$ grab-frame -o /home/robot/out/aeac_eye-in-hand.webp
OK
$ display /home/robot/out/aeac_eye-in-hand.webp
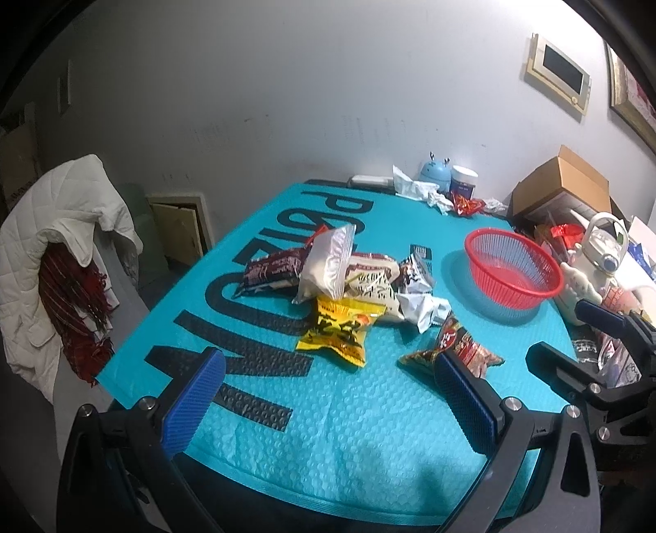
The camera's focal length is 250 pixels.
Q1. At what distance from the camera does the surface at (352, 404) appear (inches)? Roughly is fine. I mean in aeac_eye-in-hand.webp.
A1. Roughly 8 inches.

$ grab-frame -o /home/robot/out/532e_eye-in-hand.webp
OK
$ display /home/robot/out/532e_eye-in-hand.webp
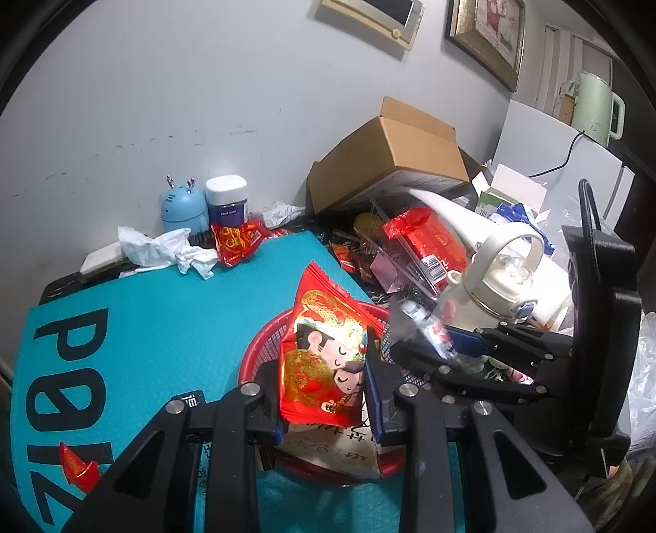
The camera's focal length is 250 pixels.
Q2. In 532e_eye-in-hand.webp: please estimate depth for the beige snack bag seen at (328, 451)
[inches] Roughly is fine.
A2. I'd estimate 5 inches.

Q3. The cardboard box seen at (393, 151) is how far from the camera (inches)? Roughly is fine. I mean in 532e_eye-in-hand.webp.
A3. 12 inches.

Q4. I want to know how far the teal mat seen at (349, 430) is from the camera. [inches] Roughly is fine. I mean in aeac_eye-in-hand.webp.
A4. Maybe 7 inches.

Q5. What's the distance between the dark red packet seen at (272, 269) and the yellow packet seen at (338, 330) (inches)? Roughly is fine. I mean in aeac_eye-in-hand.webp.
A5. Best guess: 4 inches.

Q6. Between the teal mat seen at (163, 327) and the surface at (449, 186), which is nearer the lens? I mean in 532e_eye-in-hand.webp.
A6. The teal mat seen at (163, 327) is nearer.

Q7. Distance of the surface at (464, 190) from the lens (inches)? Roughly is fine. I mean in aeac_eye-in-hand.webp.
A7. Approximately 22 inches.

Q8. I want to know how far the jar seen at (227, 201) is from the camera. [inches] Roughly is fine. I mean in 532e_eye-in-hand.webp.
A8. That's 15 inches.

